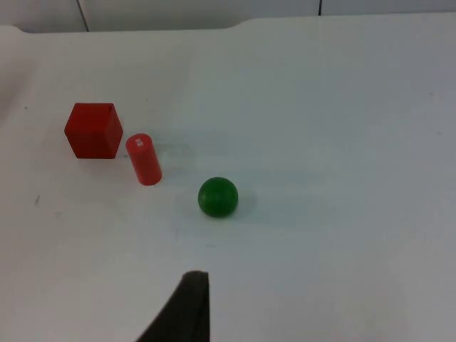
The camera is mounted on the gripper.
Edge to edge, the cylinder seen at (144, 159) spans 2.7 cm.
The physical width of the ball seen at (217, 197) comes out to 4.3 cm.
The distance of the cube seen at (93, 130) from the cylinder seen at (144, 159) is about 7.7 cm.
